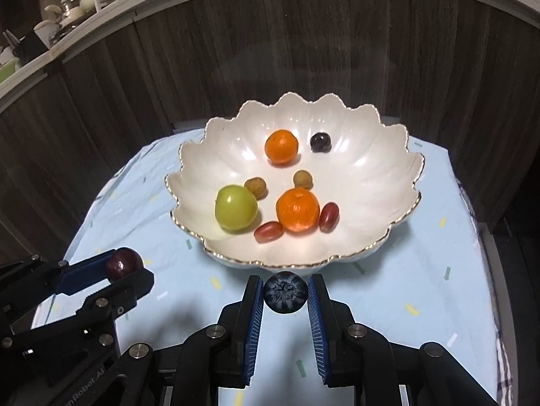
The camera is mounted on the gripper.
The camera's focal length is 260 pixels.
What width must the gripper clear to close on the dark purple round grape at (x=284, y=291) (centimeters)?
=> About 2.0 centimeters, judging by the image.
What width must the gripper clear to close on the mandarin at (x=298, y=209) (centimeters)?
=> About 4.4 centimeters, judging by the image.
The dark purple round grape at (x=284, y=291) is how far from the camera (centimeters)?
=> Close to 11.5 centimeters.
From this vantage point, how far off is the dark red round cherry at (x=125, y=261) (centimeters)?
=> I'd say 14.1 centimeters.
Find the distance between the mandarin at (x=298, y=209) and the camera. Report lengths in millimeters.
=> 251 millimeters or so.
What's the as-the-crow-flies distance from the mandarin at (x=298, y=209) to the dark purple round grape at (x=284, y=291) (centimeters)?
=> Looks like 14.3 centimeters.
